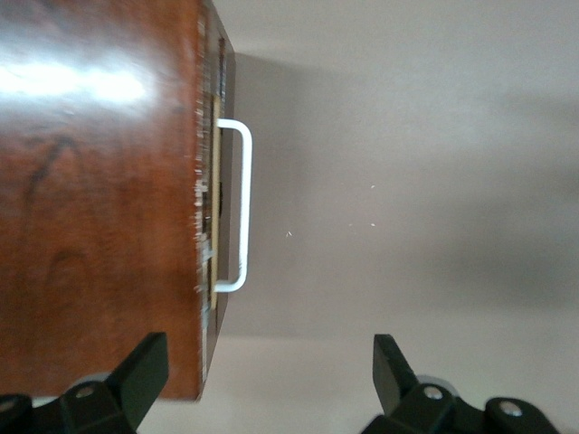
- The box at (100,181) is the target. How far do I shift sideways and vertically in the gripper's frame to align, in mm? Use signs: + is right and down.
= (-136, -83)
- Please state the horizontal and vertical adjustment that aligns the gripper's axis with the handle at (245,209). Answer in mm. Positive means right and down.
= (-35, -58)
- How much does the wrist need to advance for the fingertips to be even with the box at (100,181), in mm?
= 110
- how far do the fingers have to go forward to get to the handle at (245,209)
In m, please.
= 0.18
